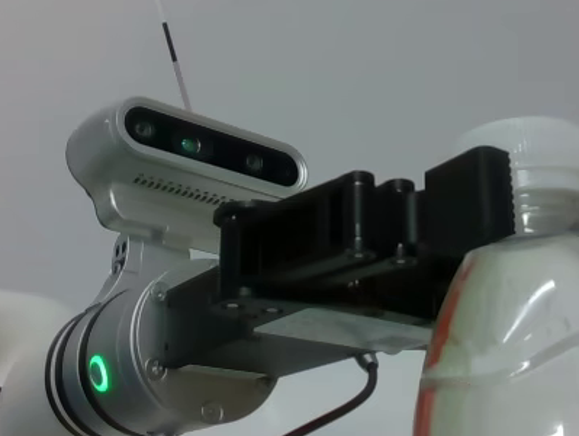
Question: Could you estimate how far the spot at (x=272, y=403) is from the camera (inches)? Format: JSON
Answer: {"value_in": 28.9}

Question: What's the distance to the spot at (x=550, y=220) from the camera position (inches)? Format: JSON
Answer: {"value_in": 7.3}

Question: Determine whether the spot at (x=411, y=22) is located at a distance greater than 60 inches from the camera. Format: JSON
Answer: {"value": false}

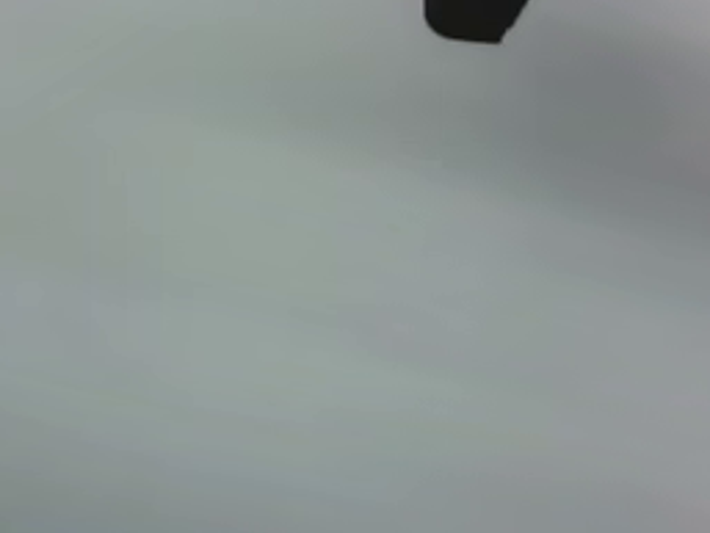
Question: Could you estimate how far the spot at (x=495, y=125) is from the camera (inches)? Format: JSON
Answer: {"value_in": 11.8}

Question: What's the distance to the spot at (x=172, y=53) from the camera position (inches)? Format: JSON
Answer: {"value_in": 11.9}

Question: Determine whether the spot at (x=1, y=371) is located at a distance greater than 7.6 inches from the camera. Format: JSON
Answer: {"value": true}

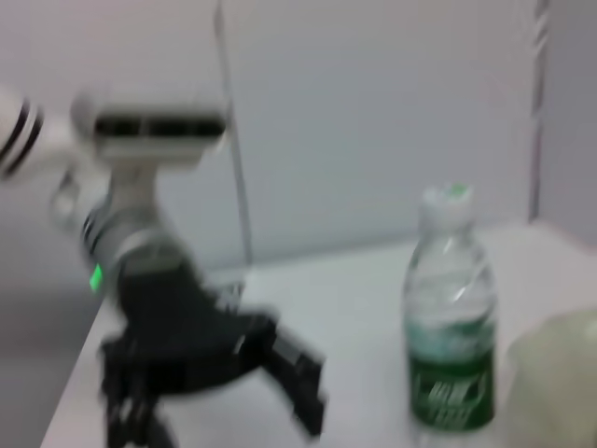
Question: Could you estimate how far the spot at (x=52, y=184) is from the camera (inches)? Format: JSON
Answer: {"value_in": 27.6}

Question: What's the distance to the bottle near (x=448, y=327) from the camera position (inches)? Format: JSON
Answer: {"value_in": 14.0}

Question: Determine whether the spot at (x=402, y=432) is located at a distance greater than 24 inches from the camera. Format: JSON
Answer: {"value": false}

